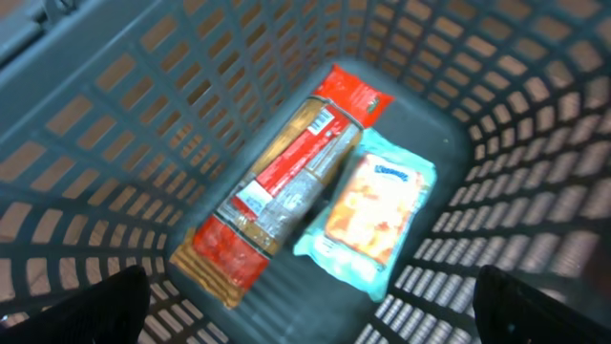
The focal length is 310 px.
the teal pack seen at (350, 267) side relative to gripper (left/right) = right
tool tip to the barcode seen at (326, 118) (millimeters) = 284
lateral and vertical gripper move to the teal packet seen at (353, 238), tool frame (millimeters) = right by 35, down by 72
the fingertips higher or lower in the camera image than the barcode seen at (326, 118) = lower
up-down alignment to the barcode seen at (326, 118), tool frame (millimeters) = down by 29
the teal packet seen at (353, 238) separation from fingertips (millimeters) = 140
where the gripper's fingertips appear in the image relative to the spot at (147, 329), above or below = above
